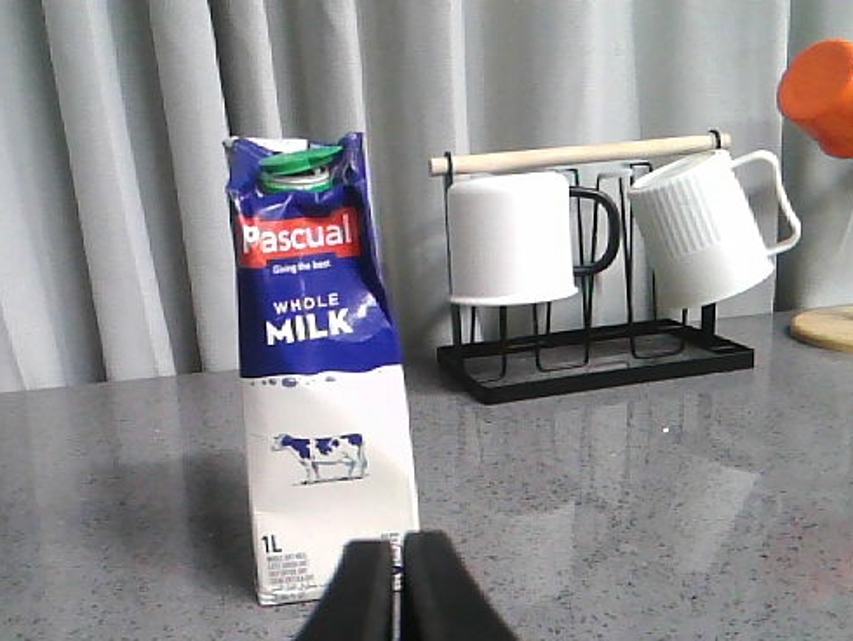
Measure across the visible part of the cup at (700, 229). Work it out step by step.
True span: about 10.7 cm
Endpoints: (645, 244), (791, 205)
Span in pixels = sqrt((791 - 645)^2 + (244 - 205)^2) = 151 px
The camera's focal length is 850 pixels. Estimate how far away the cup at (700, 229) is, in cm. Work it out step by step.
Distance = focal length * true span / span in pixels = 850 * 10.7 / 151 = 60.2 cm
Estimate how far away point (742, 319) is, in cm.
82.8
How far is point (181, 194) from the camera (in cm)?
73.5
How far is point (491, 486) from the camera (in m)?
0.490
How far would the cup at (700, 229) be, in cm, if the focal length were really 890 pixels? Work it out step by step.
Distance = focal length * true span / span in pixels = 890 * 10.7 / 151 = 63.1 cm
